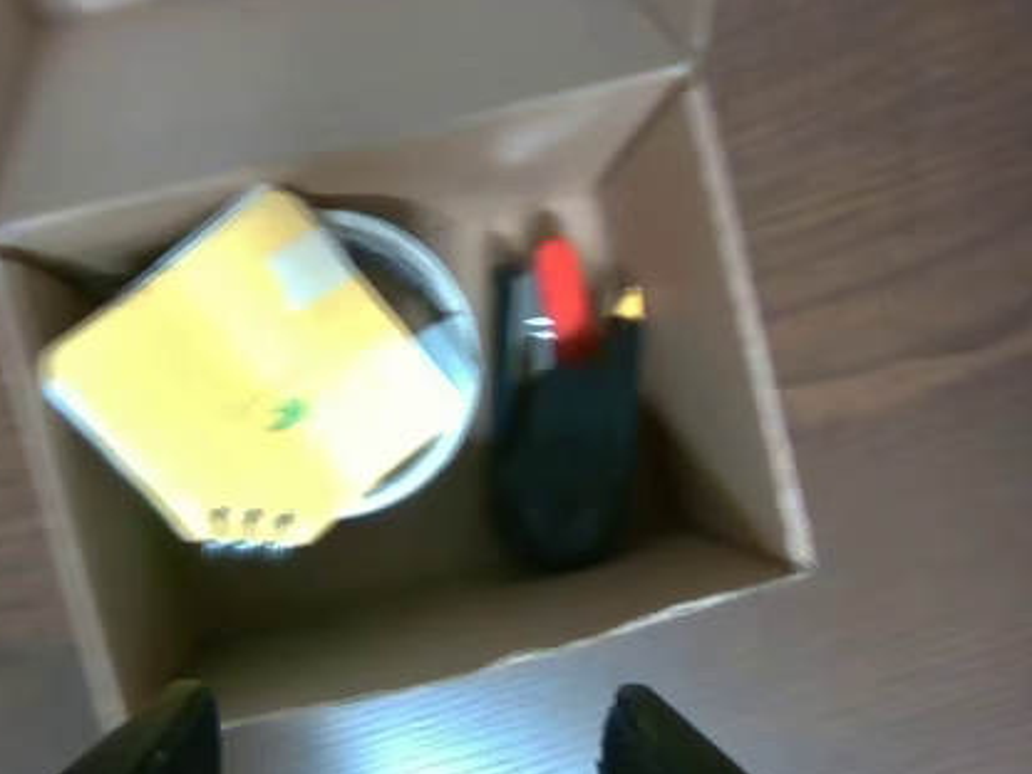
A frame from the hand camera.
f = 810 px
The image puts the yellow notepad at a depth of 20.6 centimeters.
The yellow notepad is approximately 7.9 centimeters in width.
